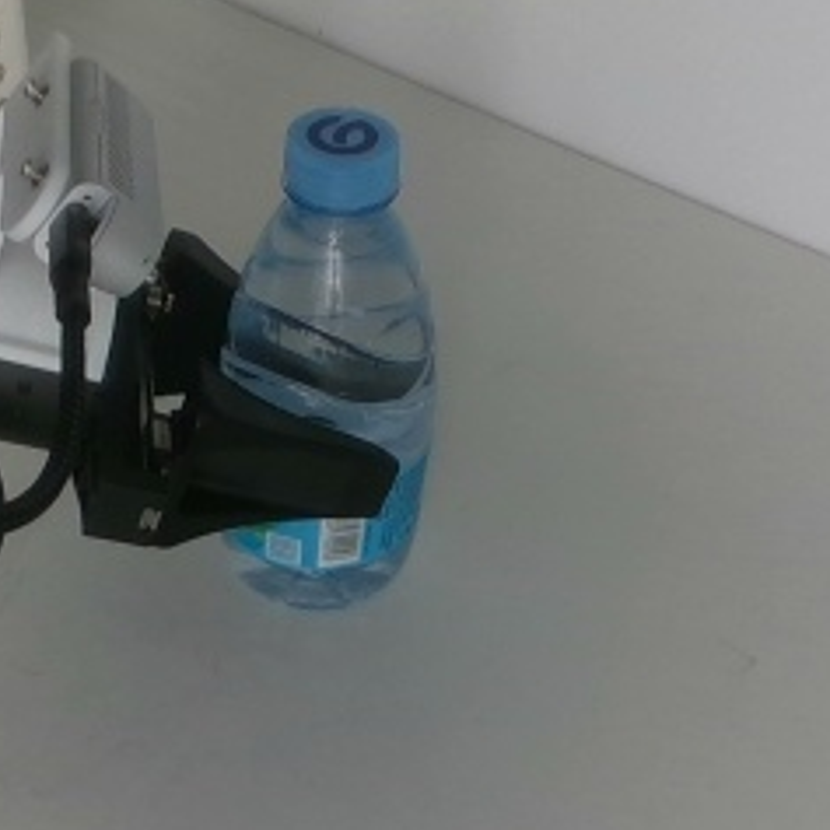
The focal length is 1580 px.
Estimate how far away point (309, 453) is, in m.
0.433
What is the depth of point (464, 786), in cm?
48.3
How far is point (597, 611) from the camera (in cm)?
53.2
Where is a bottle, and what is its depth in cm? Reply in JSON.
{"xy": [330, 334], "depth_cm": 43.6}
